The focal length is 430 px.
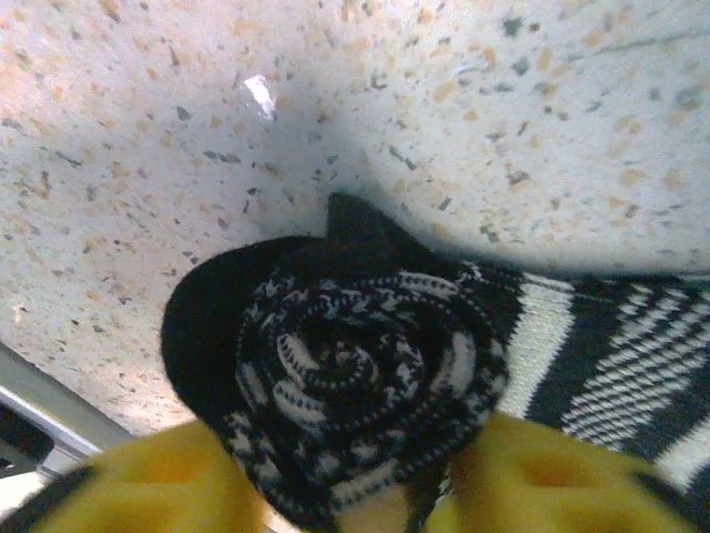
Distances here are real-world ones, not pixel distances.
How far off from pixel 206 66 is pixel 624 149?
2.87 inches

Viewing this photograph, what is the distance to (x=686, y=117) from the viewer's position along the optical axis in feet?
0.23

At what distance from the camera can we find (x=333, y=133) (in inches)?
3.07

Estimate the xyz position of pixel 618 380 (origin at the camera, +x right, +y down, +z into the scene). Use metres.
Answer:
(0.062, 0.027, 0.101)

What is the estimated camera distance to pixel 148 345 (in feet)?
0.41

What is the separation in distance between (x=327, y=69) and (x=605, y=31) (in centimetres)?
4.2

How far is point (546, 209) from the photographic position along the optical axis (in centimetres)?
8.3

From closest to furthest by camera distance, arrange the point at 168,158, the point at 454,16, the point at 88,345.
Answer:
1. the point at 454,16
2. the point at 168,158
3. the point at 88,345

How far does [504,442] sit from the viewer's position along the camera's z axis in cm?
7.1

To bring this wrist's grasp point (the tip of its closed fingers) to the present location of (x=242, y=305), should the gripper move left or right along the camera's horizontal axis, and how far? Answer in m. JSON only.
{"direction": "left", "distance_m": 0.023}

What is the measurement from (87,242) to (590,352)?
11.9cm

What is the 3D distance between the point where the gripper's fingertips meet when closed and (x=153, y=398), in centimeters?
8.4

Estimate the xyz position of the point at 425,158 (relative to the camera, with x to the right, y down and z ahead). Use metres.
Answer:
(0.013, -0.020, 0.079)

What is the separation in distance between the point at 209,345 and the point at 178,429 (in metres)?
0.01

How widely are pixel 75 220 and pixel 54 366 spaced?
0.07 metres

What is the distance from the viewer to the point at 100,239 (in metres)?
0.10

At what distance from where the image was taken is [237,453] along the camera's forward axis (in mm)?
67

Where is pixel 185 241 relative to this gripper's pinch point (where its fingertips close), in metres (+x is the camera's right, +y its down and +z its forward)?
(-0.040, -0.040, 0.005)

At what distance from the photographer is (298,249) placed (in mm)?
84

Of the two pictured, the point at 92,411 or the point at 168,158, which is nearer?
the point at 168,158

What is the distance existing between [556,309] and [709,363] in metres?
0.04

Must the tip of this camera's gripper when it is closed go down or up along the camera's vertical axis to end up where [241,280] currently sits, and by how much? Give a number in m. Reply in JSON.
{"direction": "up", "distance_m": 0.031}

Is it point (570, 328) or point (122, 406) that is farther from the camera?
point (122, 406)

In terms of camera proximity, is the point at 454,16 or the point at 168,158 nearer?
the point at 454,16

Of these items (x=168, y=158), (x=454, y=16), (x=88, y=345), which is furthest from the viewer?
(x=88, y=345)

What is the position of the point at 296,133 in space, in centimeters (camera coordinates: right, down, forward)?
(-1.1, -2.4, 7.9)

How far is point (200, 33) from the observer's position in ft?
0.23
